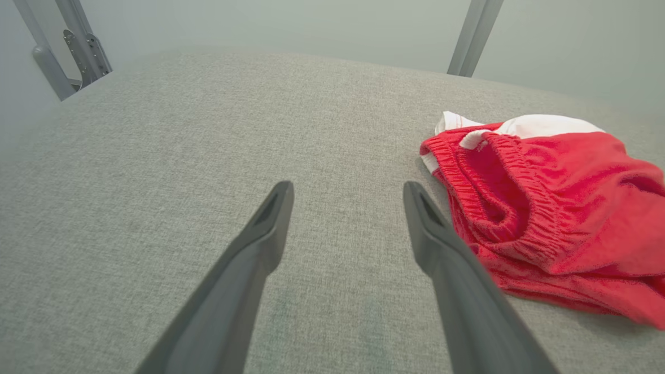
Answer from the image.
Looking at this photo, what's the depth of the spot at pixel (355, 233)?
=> 17.2 centimeters
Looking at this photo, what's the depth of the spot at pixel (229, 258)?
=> 7.5 centimeters
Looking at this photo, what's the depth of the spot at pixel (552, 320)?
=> 14.4 centimeters
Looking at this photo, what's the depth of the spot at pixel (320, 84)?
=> 29.9 centimeters
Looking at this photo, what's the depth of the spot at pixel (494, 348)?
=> 5.9 centimeters
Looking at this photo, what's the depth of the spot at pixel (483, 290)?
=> 6.8 centimeters
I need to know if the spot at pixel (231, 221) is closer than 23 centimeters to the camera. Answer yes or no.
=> yes
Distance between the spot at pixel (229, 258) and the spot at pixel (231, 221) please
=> 10.3 centimeters
